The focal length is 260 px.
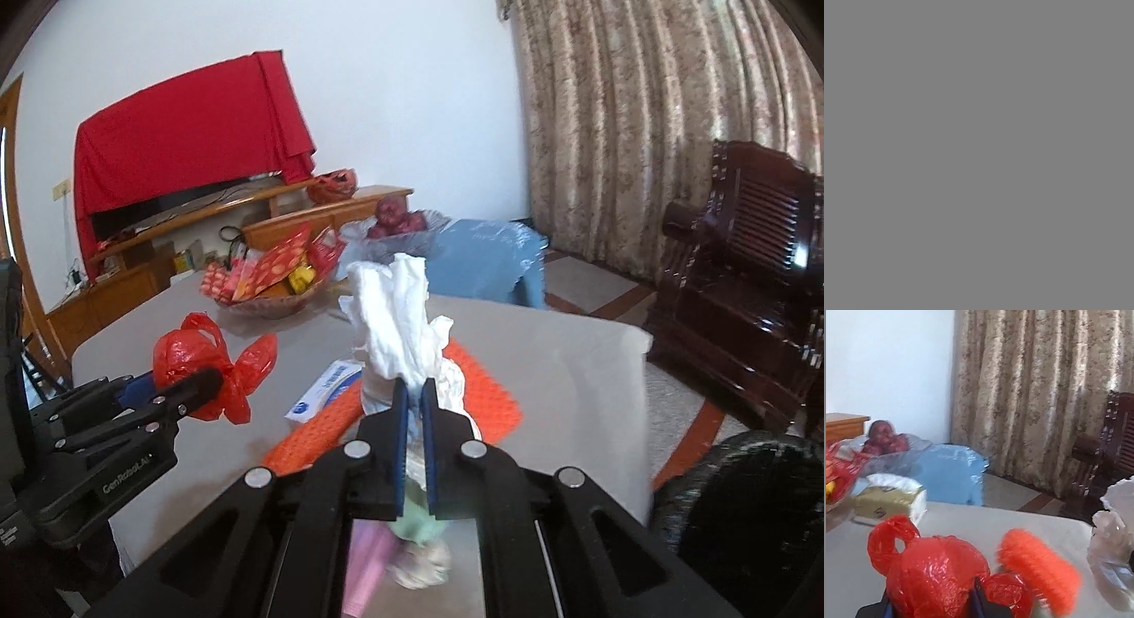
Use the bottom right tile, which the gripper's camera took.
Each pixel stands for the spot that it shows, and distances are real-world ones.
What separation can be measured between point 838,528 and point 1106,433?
1705 millimetres

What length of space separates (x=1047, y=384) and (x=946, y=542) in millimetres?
2079

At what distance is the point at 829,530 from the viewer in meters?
0.385

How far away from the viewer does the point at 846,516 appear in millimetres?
436

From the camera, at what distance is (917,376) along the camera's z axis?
217.1 cm

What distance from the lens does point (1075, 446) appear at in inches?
47.91

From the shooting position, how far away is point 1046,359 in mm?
1963

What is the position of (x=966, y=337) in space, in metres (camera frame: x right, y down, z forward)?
(-0.079, -1.282, 2.343)

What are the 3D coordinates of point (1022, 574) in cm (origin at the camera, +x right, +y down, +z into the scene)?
(4.4, 10.4, 22.9)

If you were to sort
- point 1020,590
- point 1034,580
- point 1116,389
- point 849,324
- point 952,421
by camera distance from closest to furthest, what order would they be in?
point 1020,590, point 1034,580, point 849,324, point 1116,389, point 952,421

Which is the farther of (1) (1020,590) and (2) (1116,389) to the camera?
(2) (1116,389)

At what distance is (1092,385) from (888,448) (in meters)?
1.722

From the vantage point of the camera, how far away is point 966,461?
2.932 ft

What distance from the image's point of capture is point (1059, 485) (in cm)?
204.1

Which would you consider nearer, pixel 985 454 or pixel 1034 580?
pixel 1034 580

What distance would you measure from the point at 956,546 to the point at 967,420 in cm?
245.2

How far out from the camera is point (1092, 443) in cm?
118.8

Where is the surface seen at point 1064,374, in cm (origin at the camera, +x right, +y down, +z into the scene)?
(70.0, -74.2, 191.5)

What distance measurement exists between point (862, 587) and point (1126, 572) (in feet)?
0.988

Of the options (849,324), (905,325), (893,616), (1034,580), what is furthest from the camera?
(905,325)

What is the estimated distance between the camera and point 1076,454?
1.224m

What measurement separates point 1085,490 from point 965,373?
1709 mm

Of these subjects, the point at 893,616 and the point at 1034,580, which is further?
the point at 1034,580
